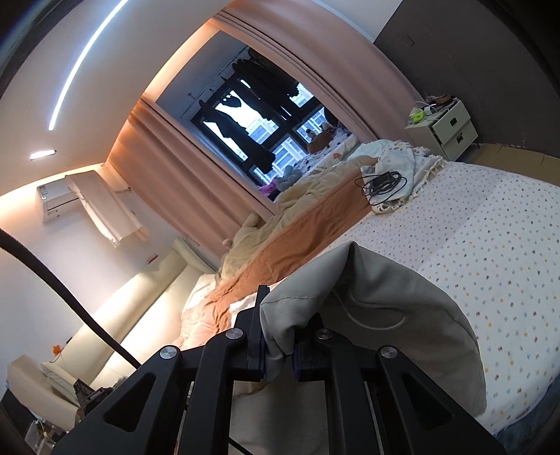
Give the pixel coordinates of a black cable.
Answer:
(382, 183)

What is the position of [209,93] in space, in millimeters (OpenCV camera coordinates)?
(-800, -1701, 2163)

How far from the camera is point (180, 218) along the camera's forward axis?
6.793 ft

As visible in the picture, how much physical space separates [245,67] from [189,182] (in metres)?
1.395

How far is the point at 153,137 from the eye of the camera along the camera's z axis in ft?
5.916

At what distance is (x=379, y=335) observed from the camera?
0.102 m

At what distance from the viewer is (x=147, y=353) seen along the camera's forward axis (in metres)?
1.121

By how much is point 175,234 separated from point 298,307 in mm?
2352

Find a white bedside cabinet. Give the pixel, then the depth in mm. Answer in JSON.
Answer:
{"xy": [447, 129], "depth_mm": 975}

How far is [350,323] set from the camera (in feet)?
0.345

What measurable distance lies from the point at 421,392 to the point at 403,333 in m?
0.057

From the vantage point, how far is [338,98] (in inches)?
56.47

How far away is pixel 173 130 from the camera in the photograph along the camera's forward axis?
68.38 inches

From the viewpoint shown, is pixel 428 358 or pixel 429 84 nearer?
pixel 428 358

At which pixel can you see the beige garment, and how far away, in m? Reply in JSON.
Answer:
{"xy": [384, 307], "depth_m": 0.097}

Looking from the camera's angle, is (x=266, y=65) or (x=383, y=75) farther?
(x=266, y=65)

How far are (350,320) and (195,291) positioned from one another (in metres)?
1.835

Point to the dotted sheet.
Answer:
(490, 228)

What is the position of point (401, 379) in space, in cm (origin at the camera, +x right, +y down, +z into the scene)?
(3.8, 4.4, 5.1)

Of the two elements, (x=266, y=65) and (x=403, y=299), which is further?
(x=266, y=65)

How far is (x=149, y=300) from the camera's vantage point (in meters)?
1.502
